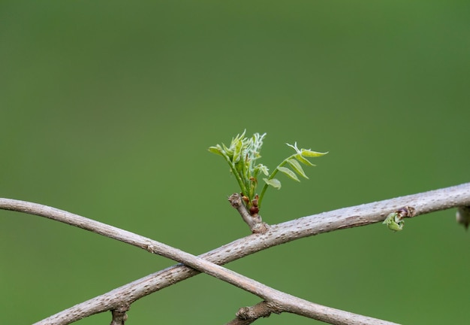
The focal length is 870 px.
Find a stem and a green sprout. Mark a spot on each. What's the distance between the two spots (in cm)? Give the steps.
Stem: at (270, 178), depth ≈ 33.0 cm
Green sprout: at (252, 169), depth ≈ 33.0 cm
Gap across the image ≈ 0.8 cm
Depth gap = 33.0 − 33.0 = 0.0 cm
Total distance = √(gap across the image² + depth gap²) = √(0.8² + 0.0²) = 0.8 cm
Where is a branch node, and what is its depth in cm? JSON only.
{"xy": [247, 216], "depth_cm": 33.1}
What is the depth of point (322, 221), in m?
0.333
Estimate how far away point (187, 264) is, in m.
0.315
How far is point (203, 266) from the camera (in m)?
0.313
